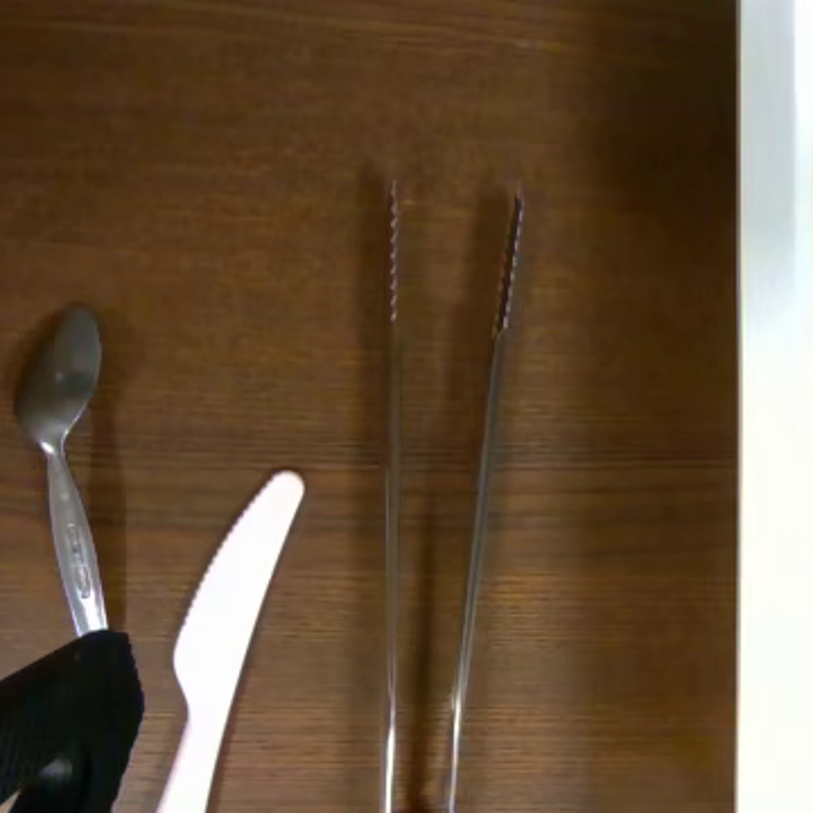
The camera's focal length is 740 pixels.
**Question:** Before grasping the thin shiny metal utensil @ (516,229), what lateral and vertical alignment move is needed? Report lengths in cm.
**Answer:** Right: 0.9 centimeters, then up: 1.7 centimeters.

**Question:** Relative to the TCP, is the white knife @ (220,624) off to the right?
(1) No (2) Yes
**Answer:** 1

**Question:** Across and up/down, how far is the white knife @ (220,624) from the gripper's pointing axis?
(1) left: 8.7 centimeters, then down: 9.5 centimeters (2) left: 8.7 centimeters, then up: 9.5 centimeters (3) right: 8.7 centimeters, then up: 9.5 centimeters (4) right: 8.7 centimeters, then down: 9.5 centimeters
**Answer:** 1

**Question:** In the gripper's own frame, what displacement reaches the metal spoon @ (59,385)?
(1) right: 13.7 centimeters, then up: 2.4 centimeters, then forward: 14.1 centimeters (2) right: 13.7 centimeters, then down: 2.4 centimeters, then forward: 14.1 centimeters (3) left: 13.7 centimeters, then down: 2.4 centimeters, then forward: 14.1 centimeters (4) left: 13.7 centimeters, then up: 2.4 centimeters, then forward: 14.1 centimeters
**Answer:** 3

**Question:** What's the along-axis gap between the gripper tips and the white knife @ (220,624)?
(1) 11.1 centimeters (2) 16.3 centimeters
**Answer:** 1

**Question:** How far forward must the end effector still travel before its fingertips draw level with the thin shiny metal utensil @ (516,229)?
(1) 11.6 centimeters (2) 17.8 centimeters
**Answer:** 2

